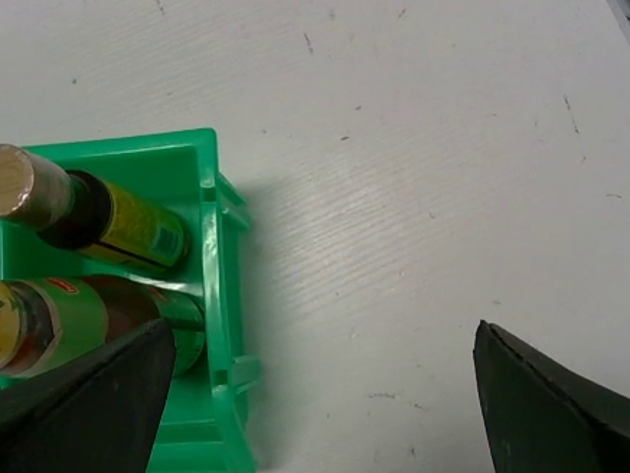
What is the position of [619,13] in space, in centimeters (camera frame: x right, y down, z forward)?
(19.9, -14.6, 36.5)

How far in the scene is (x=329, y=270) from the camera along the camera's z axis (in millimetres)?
348

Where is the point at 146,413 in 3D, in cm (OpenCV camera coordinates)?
(-3.9, 4.1, 13.0)

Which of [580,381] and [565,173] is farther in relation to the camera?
[565,173]

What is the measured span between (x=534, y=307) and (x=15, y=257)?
0.944 feet

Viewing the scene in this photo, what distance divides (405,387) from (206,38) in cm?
25.9

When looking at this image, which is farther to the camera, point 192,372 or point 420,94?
point 420,94

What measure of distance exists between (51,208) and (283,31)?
0.21 metres

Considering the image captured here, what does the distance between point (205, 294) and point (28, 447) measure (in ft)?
0.63

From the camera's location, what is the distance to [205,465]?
0.30 meters

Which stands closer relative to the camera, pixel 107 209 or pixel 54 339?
pixel 54 339

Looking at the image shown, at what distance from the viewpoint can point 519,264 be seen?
33.5 centimetres

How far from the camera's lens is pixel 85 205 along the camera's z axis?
245 millimetres

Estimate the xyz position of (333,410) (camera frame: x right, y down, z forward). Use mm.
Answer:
(11, 104, 332)

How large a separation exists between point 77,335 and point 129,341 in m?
0.09

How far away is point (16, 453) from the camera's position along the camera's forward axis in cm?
7.9

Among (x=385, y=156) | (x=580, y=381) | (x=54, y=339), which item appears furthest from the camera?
(x=385, y=156)

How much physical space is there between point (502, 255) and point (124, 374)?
10.55 inches

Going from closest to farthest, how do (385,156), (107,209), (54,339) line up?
(54,339) < (107,209) < (385,156)

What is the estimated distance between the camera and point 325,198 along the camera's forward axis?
35.6 centimetres

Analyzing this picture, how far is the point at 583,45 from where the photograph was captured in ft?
1.17

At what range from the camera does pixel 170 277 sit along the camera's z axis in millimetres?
352

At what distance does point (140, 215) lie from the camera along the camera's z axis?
28.9 cm
